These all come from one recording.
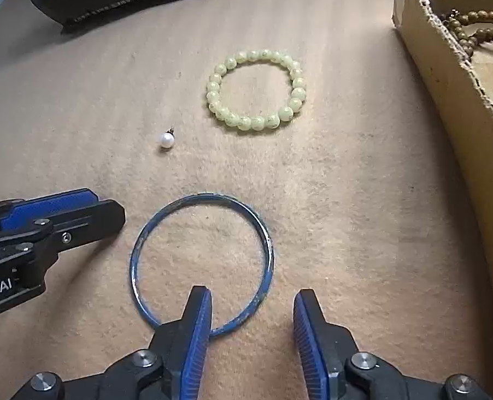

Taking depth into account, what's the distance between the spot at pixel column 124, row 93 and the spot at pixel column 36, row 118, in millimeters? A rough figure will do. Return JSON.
{"result_mm": 96}
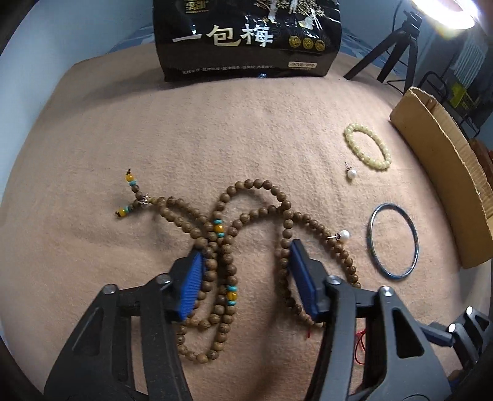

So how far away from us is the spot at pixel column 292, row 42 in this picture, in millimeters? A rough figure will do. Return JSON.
{"result_mm": 172}
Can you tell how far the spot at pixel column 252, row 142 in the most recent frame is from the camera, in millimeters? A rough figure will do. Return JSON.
{"result_mm": 156}
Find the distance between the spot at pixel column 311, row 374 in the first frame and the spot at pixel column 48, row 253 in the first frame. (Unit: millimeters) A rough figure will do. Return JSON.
{"result_mm": 107}
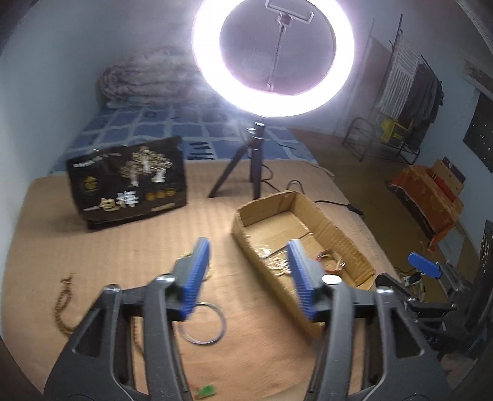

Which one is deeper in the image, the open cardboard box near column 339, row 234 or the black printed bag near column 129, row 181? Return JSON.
{"result": "open cardboard box"}
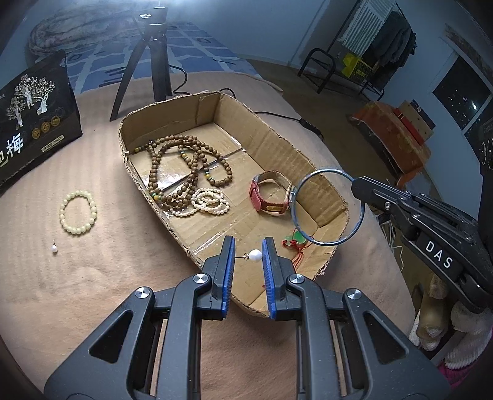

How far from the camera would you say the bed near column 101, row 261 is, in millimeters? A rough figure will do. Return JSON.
{"result_mm": 149}
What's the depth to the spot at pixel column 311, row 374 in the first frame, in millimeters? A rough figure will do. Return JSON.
{"result_mm": 82}
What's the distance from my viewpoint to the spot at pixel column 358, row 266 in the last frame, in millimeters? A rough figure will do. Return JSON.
{"result_mm": 250}
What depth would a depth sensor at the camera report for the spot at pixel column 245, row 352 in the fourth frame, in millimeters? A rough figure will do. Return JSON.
{"result_mm": 148}
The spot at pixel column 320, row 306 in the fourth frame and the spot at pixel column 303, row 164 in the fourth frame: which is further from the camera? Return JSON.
{"result": "spot at pixel column 303, row 164 in the fourth frame"}
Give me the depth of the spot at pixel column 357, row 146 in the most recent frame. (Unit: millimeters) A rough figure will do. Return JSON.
{"result_mm": 1176}
